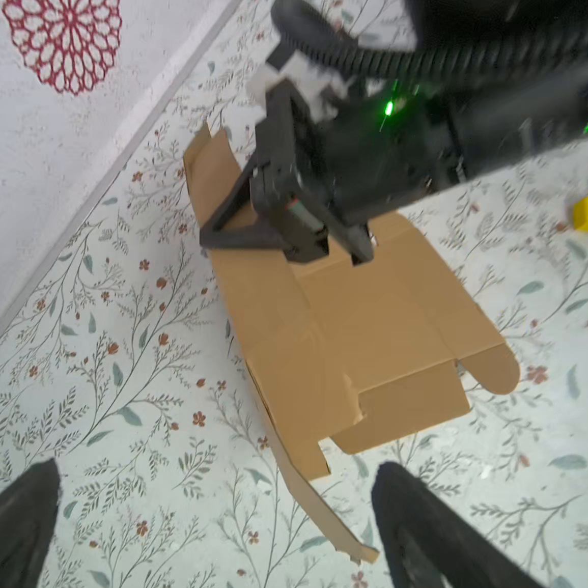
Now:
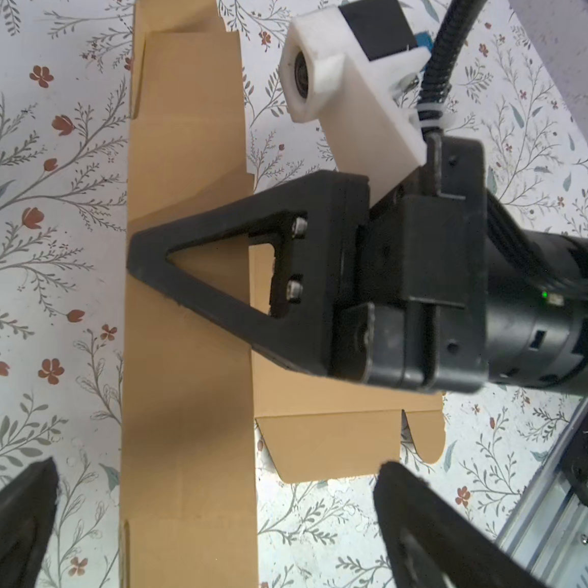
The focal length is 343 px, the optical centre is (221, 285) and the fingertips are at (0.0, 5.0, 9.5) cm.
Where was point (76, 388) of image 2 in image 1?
[215, 425]
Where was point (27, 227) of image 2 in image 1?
[162, 345]
